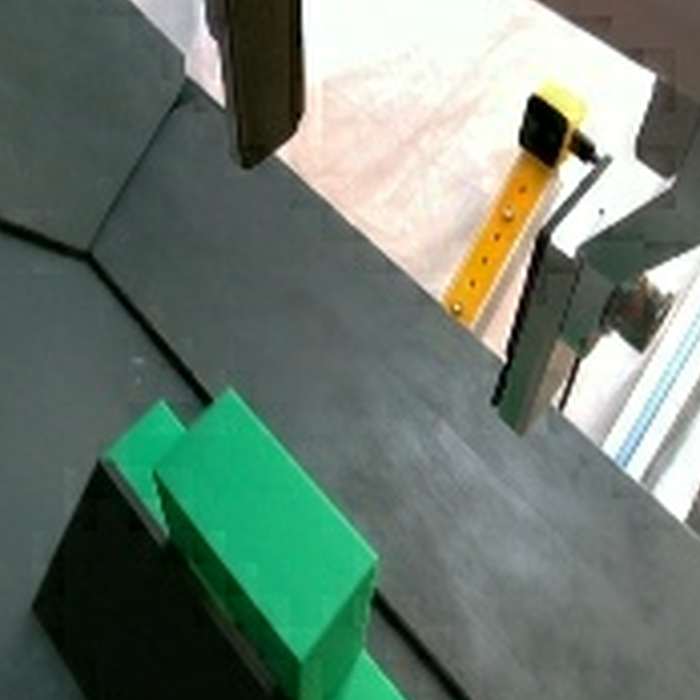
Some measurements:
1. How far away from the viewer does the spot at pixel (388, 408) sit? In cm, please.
48.6 cm
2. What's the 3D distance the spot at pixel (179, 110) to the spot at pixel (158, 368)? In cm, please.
26.4 cm
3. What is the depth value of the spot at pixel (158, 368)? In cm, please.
46.9 cm
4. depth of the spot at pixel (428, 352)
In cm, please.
52.0 cm
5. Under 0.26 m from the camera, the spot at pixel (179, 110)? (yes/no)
no
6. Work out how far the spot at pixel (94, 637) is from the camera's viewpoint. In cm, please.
20.5 cm
